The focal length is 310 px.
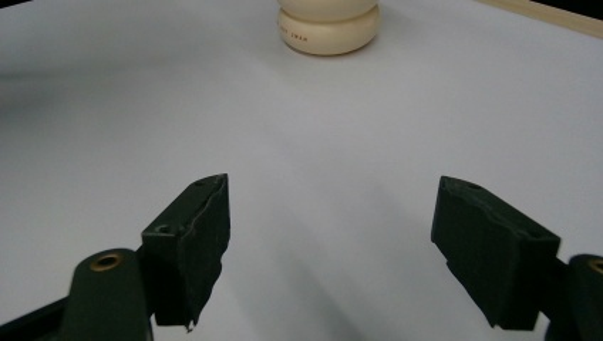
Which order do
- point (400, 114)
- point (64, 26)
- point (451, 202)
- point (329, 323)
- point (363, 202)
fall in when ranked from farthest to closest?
1. point (64, 26)
2. point (400, 114)
3. point (363, 202)
4. point (329, 323)
5. point (451, 202)

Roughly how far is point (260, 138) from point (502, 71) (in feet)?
0.713

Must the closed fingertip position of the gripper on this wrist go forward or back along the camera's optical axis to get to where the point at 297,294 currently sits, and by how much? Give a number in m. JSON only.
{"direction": "forward", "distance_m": 0.048}

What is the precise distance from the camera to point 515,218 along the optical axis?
74 millimetres

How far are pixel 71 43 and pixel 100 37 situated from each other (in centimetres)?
3.3

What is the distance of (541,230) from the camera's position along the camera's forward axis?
69mm

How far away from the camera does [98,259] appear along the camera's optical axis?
0.224 feet

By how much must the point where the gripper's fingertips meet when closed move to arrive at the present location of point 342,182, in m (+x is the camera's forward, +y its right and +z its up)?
(0.092, 0.018, -0.002)

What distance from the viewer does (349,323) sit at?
0.493 ft

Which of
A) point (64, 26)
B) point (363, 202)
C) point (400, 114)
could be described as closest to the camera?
point (363, 202)

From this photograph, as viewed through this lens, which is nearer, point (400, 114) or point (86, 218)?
point (86, 218)

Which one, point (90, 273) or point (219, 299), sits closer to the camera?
point (90, 273)

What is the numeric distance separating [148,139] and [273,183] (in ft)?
0.378

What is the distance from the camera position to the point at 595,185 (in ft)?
0.620

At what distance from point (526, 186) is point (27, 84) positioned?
447 mm

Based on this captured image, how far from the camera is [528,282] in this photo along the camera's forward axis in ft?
0.224

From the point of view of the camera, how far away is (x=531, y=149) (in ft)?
0.689

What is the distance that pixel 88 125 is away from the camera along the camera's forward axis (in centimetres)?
26.4

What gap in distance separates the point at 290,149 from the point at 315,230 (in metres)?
0.068

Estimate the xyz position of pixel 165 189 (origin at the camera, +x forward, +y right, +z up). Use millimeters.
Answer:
(212, -93, -13)

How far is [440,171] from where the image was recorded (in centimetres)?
20.4

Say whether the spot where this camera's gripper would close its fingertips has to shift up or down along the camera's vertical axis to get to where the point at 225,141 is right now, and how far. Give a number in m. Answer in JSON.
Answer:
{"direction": "up", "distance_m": 0.029}

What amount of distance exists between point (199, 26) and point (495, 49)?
12.51 inches

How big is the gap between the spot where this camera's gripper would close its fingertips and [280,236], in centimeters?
8.0

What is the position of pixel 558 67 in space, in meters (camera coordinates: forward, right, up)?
(0.267, 0.223, 0.089)

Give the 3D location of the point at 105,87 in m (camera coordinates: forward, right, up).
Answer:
(0.299, -0.190, 0.081)

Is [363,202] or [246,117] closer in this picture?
[363,202]
